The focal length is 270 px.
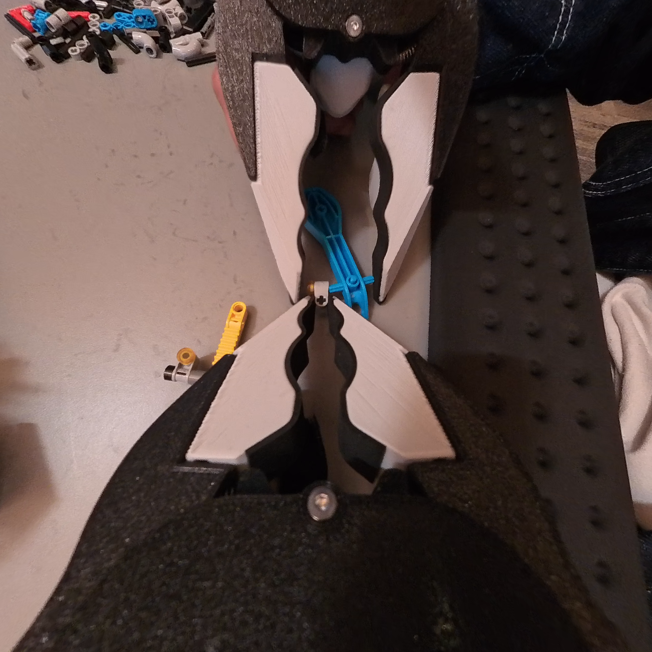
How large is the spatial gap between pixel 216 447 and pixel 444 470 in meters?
0.053

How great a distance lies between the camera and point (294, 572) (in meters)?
0.043

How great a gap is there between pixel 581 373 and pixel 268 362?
165 mm

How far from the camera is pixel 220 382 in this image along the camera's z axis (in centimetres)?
8.3

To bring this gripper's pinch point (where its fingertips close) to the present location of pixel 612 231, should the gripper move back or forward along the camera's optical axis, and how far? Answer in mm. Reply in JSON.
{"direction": "forward", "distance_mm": 73}

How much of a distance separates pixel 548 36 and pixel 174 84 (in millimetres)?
247

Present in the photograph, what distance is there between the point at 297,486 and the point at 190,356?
83 mm

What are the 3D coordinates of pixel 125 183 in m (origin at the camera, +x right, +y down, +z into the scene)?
(-0.127, -0.091, 0.173)

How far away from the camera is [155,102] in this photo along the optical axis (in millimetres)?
193

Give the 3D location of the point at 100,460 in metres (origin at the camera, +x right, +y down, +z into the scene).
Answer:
(-0.107, 0.064, 0.131)

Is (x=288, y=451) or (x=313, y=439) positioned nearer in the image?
(x=288, y=451)

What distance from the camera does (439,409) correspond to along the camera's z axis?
2.96 inches

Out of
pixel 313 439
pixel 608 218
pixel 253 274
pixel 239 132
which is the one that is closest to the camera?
pixel 239 132

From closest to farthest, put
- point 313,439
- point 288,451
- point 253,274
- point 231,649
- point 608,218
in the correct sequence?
1. point 231,649
2. point 288,451
3. point 313,439
4. point 253,274
5. point 608,218

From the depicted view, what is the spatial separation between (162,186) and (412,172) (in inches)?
6.06

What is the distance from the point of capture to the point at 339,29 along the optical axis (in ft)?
0.323

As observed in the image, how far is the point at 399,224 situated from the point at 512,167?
116 millimetres

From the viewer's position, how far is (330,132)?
180 millimetres

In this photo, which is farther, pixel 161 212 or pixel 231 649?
pixel 161 212

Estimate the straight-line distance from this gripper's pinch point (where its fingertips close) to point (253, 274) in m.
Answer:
0.048

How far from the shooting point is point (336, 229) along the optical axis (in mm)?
168

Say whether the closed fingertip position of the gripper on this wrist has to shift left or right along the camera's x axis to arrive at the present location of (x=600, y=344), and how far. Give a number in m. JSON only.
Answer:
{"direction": "right", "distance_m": 0.152}

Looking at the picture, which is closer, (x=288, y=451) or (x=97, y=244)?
(x=288, y=451)

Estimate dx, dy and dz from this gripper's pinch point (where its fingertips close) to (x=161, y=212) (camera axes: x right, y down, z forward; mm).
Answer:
(-102, -56, 18)

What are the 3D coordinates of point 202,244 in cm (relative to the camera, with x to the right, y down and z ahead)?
(-7.5, -5.0, 16.7)

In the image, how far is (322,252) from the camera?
6.84 inches

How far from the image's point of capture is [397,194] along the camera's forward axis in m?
0.127
